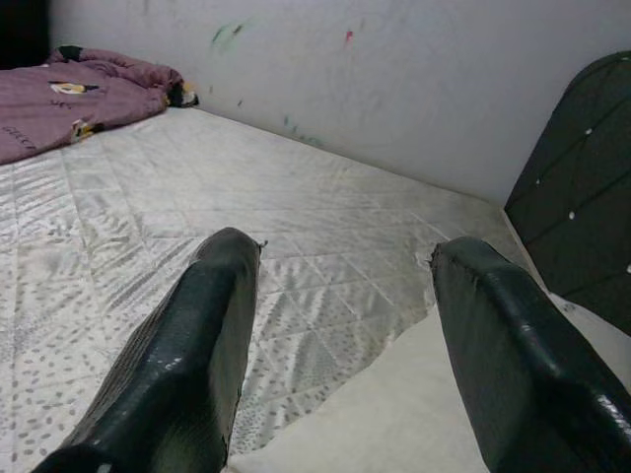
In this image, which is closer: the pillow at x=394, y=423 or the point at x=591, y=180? the pillow at x=394, y=423
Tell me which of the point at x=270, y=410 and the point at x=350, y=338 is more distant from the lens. the point at x=350, y=338
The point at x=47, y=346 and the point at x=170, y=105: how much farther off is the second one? 92.6 cm
